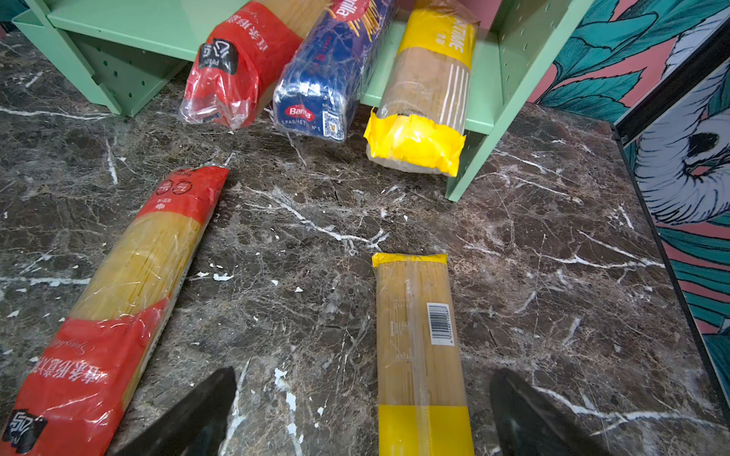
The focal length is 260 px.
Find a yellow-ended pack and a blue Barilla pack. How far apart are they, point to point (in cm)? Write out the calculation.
Yellow-ended pack: pixel (414, 132), depth ≈ 19.4 cm
Blue Barilla pack: pixel (323, 84), depth ≈ 19.2 cm
Gap across the image ≈ 7.6 cm
Depth gap = 19.4 - 19.2 = 0.2 cm
Total distance = √(gap across the image² + depth gap²) = √(7.6² + 0.2²) = 7.6 cm
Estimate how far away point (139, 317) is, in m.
0.231
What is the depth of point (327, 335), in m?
0.267
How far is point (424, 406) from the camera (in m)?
0.220
